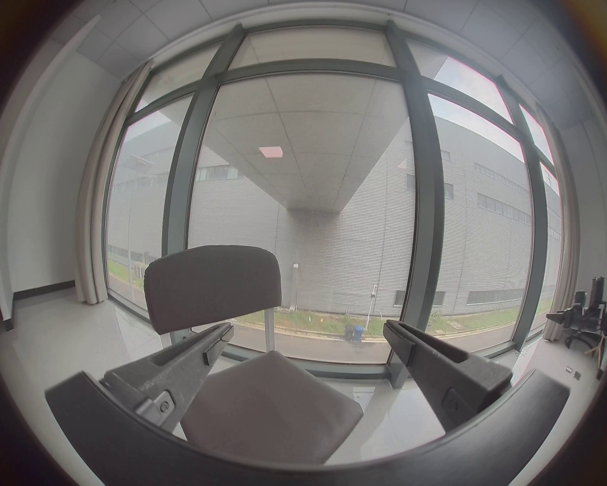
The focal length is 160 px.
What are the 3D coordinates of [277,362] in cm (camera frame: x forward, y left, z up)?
(44.5, 8.5, -38.1)

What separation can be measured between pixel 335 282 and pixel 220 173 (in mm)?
925

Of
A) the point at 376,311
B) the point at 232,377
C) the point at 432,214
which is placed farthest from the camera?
the point at 376,311

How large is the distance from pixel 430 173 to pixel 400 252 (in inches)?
17.19

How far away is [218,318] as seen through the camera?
1.204ft

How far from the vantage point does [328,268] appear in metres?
0.85

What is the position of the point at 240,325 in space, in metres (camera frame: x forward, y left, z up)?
(0.921, 0.406, -0.521)

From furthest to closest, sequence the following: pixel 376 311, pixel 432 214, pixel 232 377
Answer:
pixel 376 311, pixel 432 214, pixel 232 377

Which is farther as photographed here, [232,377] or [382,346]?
[382,346]

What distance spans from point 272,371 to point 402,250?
0.81 m

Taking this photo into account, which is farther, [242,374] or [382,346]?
[382,346]

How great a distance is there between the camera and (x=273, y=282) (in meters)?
0.50

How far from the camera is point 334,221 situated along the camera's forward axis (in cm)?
84.6

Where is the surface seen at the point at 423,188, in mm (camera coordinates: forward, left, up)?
(699, -609, 282)

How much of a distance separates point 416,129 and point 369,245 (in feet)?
2.41

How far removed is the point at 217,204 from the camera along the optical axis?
34.56 inches

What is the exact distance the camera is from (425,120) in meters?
0.61

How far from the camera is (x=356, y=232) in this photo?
0.82 metres

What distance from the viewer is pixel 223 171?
2.887 feet

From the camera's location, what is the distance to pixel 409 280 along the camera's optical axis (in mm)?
772

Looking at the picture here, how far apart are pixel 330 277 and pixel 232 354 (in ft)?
2.57

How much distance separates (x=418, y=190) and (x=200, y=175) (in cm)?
128.1

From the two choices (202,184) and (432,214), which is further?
(202,184)
